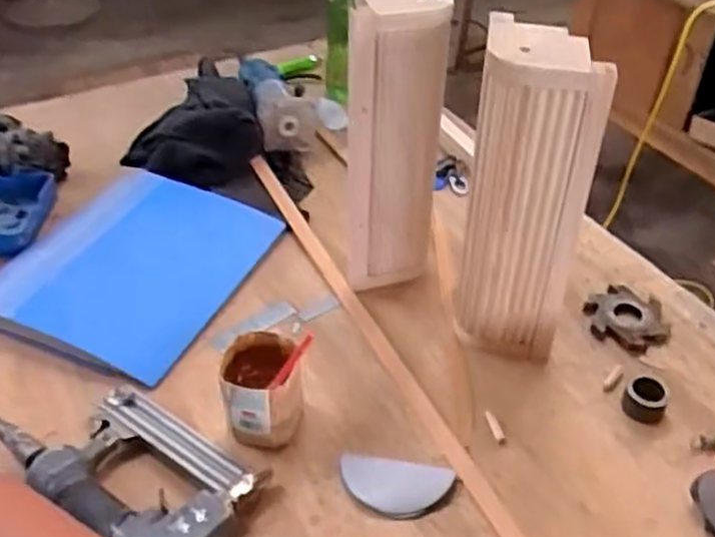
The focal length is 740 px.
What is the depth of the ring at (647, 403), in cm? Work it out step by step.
Opposite edges: (644, 375), (644, 424)
True size ≈ 5.5 cm
Apparent size = 424 - 375 = 49 px
Depth = focal length * true size / apparent size = 740 * 5.5 / 49 = 83.1 cm
